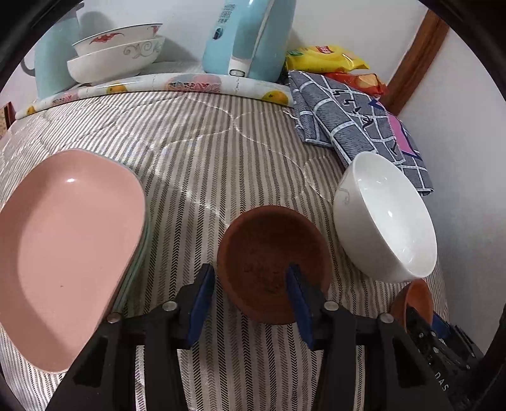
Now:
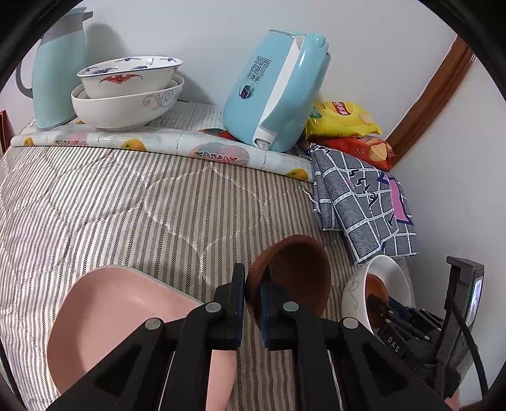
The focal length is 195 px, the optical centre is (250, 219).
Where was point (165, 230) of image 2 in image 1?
[128, 138]
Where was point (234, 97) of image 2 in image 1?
[209, 42]
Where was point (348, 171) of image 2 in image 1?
[332, 90]
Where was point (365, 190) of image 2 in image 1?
[356, 111]
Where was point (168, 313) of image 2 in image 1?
[99, 192]
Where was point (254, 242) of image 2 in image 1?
[217, 144]
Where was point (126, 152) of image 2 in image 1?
[110, 96]
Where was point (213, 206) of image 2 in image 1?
[179, 119]
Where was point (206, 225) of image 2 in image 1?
[168, 131]
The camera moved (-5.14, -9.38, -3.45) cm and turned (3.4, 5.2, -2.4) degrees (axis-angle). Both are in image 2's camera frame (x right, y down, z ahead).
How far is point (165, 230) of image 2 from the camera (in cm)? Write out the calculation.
Match in image 1: (128, 138)
Lens distortion: too large to triangulate
Depth by eye: about 19.1 cm
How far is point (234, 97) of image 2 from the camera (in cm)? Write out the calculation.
Match in image 1: (209, 42)
Lens distortion: too large to triangulate
Depth by eye: about 26.2 cm
